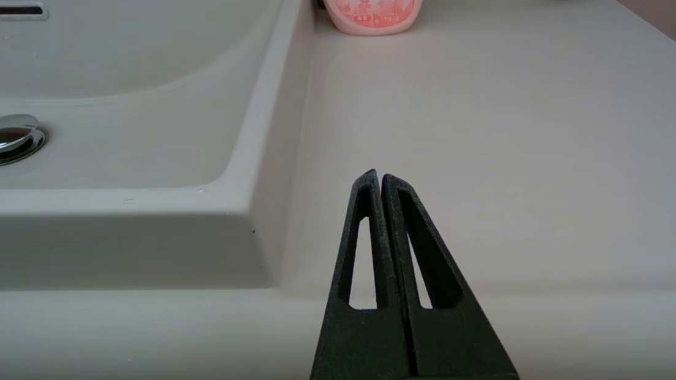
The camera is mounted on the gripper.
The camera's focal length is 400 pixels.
<question>What's the range from the camera to the spot at pixel (175, 54) (cm)? Format: JSON</question>
<answer>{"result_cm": 43}</answer>
<question>Tell me the distance from the viewpoint to the spot at pixel (604, 71). Measure in cm. Format: JSON</question>
<answer>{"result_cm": 34}</answer>
<question>which of the spot at pixel (480, 276) and the spot at pixel (2, 159) does the camera see from farther away
Format: JSON</question>
<answer>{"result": "spot at pixel (2, 159)"}</answer>
<question>From the camera's point of view, which is nearer: the spot at pixel (142, 349) or the spot at pixel (477, 143)? Format: JSON</question>
<answer>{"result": "spot at pixel (142, 349)"}</answer>
<question>Give me the range from the camera to the spot at pixel (621, 63). Measure in cm. Format: JSON</question>
<answer>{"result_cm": 35}</answer>
<question>How far is the spot at pixel (480, 276) located from the spot at pixel (477, 143) (cm)? Format: JSON</question>
<answer>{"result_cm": 11}</answer>
